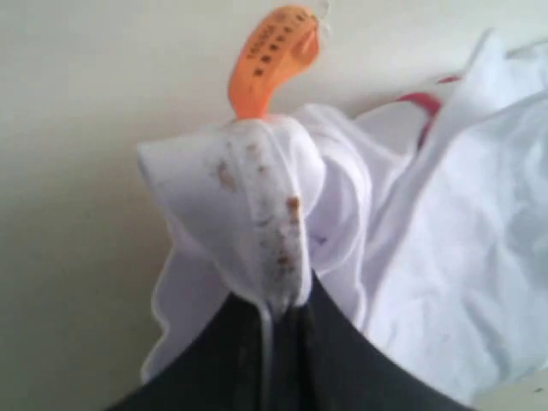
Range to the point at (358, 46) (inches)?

Approx. 8.6 in.

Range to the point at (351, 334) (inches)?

Approx. 3.2 in.

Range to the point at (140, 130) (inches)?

Approx. 6.2 in.

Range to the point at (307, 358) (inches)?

Approx. 2.9 in.

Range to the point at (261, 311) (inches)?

Approx. 3.6 in.

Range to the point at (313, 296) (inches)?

Approx. 3.8 in.

